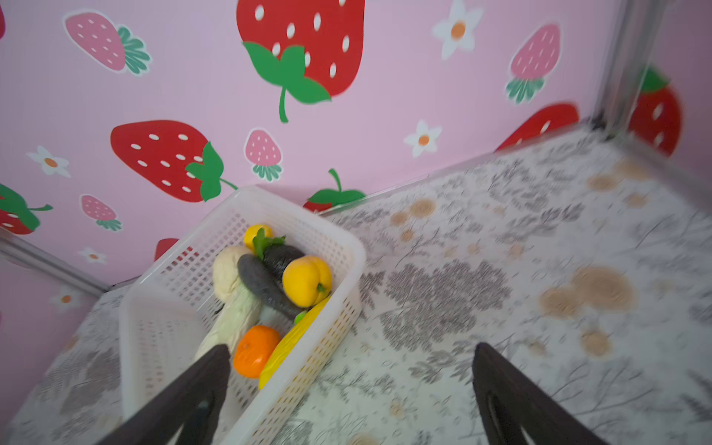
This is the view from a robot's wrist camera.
[request] Which one's further back, the point at (183, 257) or the point at (247, 72)?
[reply] The point at (183, 257).
[request] How much distance separates the camera from the point at (340, 213)? No need to be exact.
[reply] 48 centimetres.
[request] what depth is the point at (257, 270) at
No need to be exact.
[reply] 37 centimetres.
[request] What is the direct line distance between the point at (481, 170) and the point at (340, 213)? No need to be exact.
[reply] 25 centimetres.
[request] Tell me the distance from the viewpoint to the point at (481, 170). No need to be exact.
[reply] 41 centimetres.
[request] Say the depth of the point at (205, 114). No need to be exact.
[reply] 41 centimetres.
